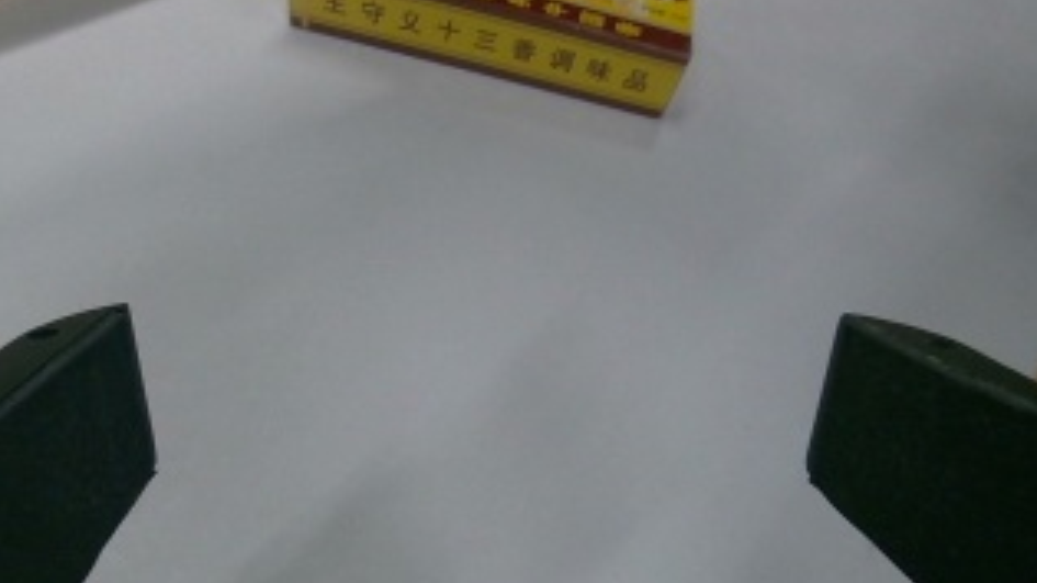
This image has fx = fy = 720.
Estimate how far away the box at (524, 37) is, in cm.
21.9
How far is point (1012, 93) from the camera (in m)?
0.260
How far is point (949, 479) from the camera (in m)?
0.075
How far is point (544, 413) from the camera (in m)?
0.165
